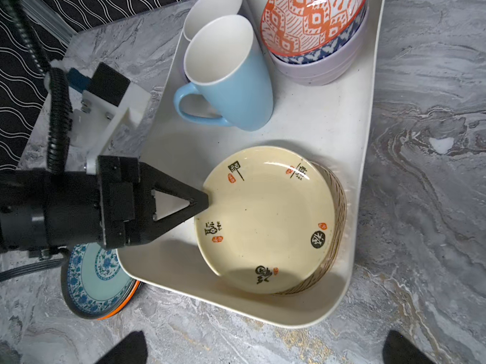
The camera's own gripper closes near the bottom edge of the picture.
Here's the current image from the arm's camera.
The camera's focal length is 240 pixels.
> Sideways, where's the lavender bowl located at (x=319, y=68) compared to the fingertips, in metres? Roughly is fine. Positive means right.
0.06
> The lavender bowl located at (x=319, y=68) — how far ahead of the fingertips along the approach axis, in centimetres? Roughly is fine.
23
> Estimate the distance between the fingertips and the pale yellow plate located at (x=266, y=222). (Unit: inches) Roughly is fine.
7
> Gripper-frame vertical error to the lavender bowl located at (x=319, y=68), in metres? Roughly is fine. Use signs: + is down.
-0.09
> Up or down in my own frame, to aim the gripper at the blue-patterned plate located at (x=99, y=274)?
down
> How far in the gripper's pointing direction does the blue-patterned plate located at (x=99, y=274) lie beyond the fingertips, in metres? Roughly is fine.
0.22
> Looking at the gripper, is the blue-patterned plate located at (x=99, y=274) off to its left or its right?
left
